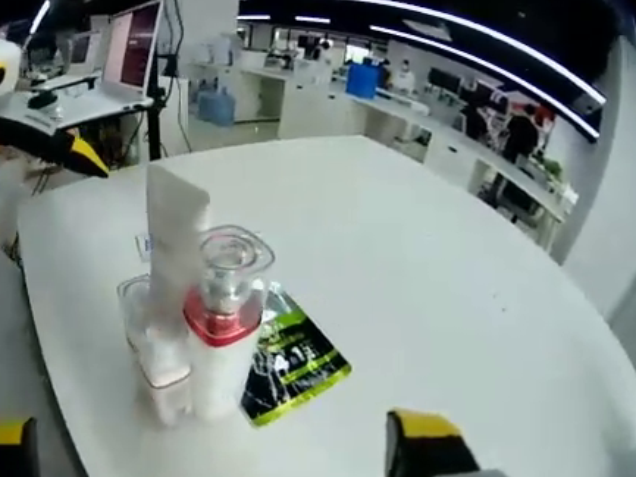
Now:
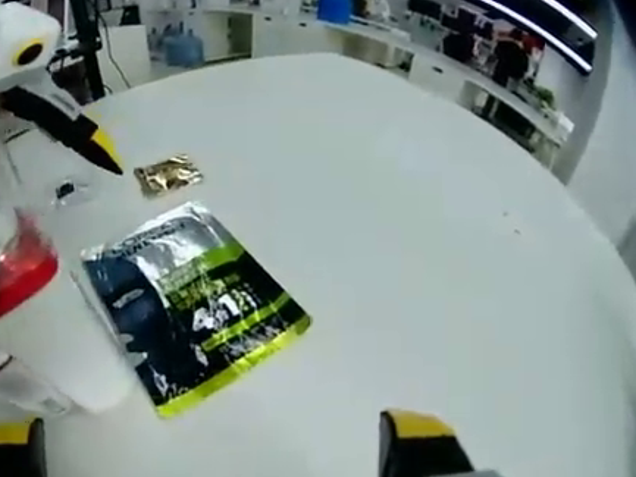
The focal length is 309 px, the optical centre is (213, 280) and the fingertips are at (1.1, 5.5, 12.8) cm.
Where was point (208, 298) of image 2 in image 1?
[282, 347]
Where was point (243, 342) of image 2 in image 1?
[306, 380]
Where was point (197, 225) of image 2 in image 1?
[271, 294]
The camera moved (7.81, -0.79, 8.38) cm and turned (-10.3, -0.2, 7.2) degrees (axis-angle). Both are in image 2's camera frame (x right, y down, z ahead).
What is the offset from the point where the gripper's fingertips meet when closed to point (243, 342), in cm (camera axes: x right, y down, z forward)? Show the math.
Same point in image 1: (306, 380)
Lens distortion: too large to triangulate
Depth by eye ≈ 19.6 cm
Right of the camera = (x − centre x) × depth / focal length = (243 − 213) × 19.6 / 309 = 1.9 cm
Down from the camera = (y − centre y) × depth / focal length = (342 − 280) × 19.6 / 309 = 3.9 cm
From the fingertips = (right, down, depth) − fingertips = (1.9, 3.9, 19.6) − (1.1, 5.5, 12.8) = (0.8, -1.6, 6.8) cm
Between the fingers? no
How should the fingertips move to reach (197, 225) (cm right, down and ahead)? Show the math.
Same point in image 1: (271, 294)
Lens distortion: small
Corrected for the turn = (271, 294) rotated by (10.3, 0.2, -7.2) degrees = (271, 231)
Parallax in x = 271 − 197 = 74 px
Pixels from centre = 271 − 213 = 58 px
Depth = (focal length × move right − pixels from centre × move ahead) / parallax = (309 × 7.81 − 58 × 8.38) / 74 = (2413.29 − 486.04) / 74 = 1927.25 / 74 = 26.0 cm
Right of the camera = (x − centre x) × depth / focal length = (197 − 213) × 26.0 / 309 = -1.3 cm
Down from the camera = (y − centre y) × depth / focal length = (225 − 280) × 26.0 / 309 = -4.6 cm
From the fingertips = (right, down, depth) − fingertips = (-1.3, -4.6, 26.0) − (1.1, 5.5, 12.8) = (-2.4, -10.1, 13.2) cm
Between the fingers? no
